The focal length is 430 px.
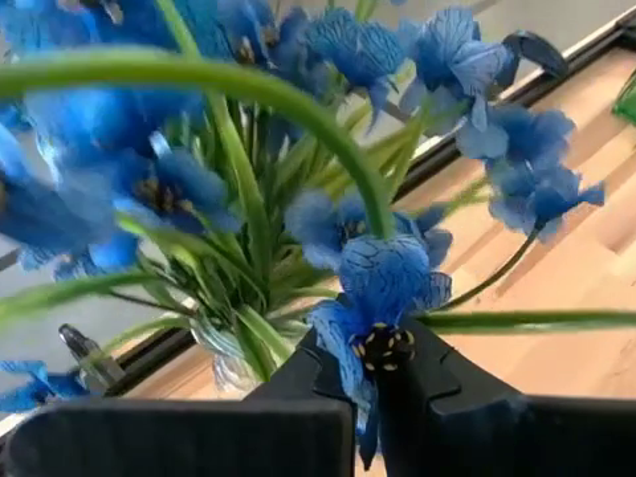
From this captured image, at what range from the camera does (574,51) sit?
22.45 inches

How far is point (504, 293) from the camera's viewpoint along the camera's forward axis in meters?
0.37

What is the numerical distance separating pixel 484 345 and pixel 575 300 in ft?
0.30

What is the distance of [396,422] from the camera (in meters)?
0.07

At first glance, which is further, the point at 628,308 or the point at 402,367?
the point at 628,308

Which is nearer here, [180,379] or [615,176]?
[180,379]

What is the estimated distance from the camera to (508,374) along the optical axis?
32.6 cm

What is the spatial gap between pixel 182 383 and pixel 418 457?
0.33 m

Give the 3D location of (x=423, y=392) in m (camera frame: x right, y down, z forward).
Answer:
(0.015, 0.022, 0.062)

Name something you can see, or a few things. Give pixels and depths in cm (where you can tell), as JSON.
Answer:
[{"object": "blue flower", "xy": [383, 286], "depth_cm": 8.4}, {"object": "curved green stem", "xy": [337, 133]}]

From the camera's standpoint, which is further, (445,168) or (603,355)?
(445,168)

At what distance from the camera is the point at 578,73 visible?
560 millimetres

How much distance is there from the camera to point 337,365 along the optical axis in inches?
2.69

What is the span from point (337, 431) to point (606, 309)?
39.8 cm

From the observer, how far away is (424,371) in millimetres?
67

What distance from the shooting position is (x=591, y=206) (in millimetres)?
416

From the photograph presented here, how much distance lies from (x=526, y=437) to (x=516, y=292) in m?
0.37

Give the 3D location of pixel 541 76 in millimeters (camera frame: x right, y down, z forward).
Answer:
(288, -209, 545)
